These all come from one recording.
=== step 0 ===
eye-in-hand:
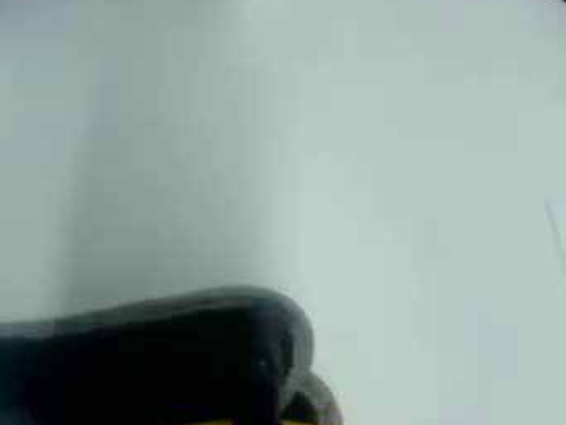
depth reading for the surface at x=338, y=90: 19 centimeters
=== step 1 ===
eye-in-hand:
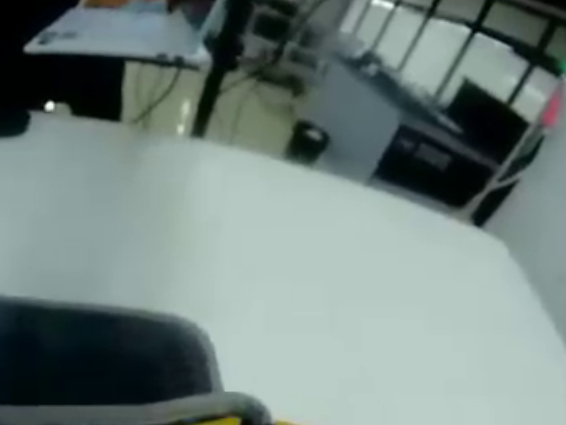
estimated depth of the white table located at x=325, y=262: 43 centimeters
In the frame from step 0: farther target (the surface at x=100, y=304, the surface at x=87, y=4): the surface at x=87, y=4
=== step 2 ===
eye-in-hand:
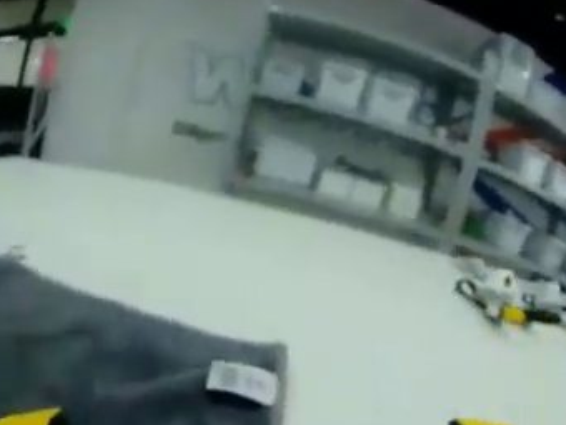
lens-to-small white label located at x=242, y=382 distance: 24 centimeters
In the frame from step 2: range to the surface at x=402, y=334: 42 centimeters
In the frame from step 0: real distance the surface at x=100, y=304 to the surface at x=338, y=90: 17 centimeters
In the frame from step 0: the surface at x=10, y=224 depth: 14 centimeters
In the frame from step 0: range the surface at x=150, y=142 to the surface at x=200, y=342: 10 centimeters
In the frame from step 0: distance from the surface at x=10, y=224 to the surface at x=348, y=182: 17 centimeters
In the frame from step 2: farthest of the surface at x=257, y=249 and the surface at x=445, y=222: the surface at x=445, y=222
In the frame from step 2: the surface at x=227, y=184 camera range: 263 centimeters
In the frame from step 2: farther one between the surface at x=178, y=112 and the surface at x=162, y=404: the surface at x=178, y=112
